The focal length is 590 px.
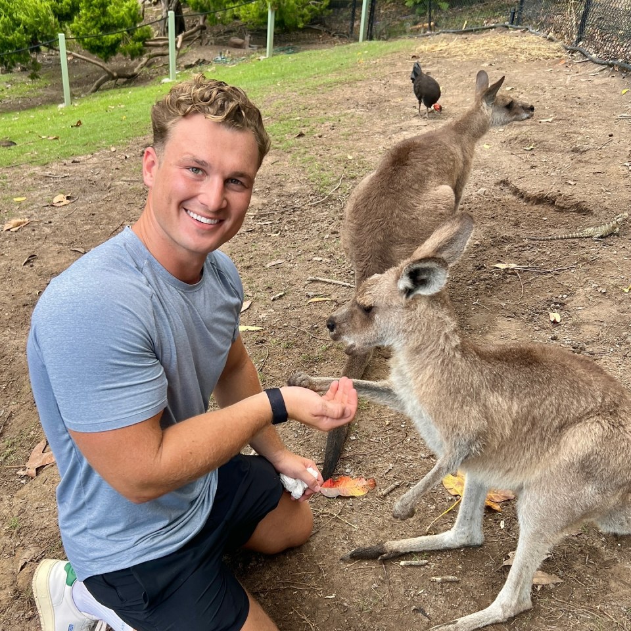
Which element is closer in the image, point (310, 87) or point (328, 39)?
point (310, 87)

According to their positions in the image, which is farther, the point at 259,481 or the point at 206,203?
the point at 259,481

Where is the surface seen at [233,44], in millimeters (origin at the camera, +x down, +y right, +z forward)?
(-7837, -2365, 17047)

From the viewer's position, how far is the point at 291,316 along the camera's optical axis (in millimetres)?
3809

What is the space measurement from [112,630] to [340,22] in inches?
719

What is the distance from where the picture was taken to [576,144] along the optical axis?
5.72 metres

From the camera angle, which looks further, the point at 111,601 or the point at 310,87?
the point at 310,87

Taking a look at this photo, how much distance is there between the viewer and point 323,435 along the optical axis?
295 cm

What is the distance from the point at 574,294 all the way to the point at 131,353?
304 centimetres

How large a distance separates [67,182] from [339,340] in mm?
4516

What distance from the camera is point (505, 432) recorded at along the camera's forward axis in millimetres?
2178

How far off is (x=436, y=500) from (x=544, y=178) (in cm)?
355

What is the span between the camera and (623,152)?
5.38 metres

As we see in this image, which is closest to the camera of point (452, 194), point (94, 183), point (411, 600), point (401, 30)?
point (411, 600)

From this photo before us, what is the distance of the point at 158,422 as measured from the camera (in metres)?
1.57

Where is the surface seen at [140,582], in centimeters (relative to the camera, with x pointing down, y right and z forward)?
(79, -52, 174)

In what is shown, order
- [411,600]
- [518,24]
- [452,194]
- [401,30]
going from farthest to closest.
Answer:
[401,30]
[518,24]
[452,194]
[411,600]

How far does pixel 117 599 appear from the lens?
1.77 m

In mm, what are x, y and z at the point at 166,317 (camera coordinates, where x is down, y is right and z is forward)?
(5, -431, 1706)

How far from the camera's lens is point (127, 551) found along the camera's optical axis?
1735mm

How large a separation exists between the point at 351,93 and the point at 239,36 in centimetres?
1110

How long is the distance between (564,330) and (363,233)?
130cm

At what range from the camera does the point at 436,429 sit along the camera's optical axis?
2.19 meters
